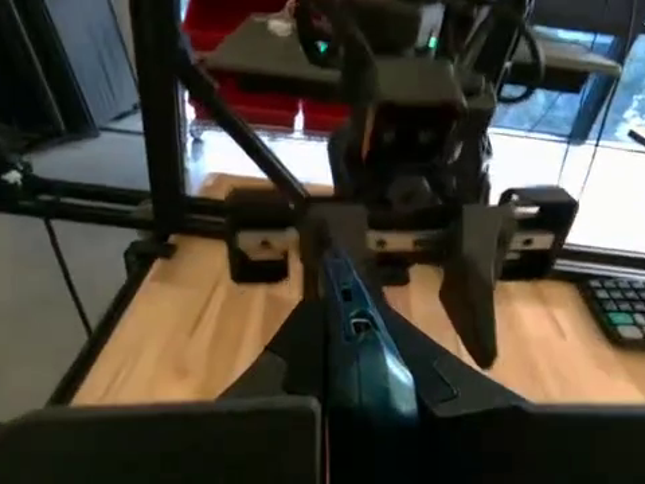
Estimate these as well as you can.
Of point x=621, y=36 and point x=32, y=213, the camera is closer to point x=32, y=213.
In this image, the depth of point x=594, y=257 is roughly 626 mm.
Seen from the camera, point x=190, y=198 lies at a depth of 625 mm.
